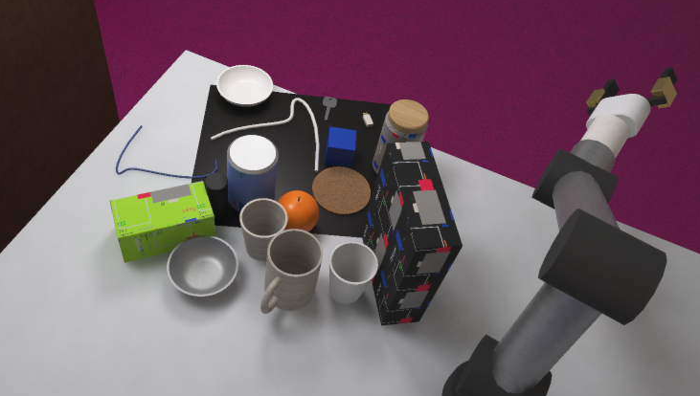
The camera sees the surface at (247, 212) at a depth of 34.5 in.
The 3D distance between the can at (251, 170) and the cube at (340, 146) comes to 7.5 in.
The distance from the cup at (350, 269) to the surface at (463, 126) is 58.0 in.
